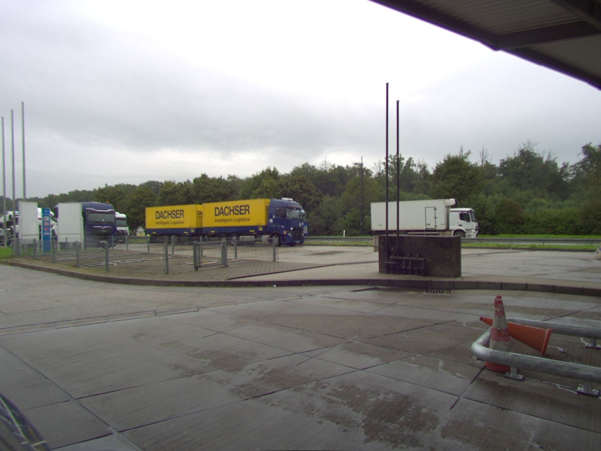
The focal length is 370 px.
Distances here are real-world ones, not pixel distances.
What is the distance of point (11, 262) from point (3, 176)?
15.0m

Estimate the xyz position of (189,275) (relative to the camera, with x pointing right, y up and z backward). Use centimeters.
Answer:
(-327, -143, -1108)

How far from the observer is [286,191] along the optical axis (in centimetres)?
5229

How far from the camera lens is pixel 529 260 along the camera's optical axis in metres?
16.3

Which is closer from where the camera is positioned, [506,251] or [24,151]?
[506,251]

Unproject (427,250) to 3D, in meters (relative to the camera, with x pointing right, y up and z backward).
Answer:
(3.37, -0.64, -9.90)

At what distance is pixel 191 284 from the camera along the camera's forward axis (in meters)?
9.84

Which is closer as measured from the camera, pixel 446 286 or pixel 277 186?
pixel 446 286

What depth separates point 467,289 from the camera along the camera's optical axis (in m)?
8.76

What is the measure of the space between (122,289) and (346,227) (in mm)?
38951

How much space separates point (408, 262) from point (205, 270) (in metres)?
6.39

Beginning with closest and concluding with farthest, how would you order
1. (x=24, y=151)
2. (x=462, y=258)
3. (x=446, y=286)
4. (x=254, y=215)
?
(x=446, y=286), (x=462, y=258), (x=24, y=151), (x=254, y=215)

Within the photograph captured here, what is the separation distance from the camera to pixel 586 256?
58.1 ft

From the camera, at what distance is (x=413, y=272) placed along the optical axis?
1014cm

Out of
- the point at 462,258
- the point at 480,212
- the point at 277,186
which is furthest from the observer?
the point at 277,186

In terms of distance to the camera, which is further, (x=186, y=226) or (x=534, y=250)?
(x=186, y=226)

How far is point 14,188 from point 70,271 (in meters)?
19.1

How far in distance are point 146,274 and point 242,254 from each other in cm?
499

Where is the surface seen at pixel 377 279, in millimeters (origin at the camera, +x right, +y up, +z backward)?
(1945, -1321, -9496)

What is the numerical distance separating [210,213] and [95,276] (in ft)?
79.0

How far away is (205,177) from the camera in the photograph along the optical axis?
66.1 metres

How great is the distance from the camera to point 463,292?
334 inches

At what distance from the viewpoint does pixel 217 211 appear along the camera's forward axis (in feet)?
115
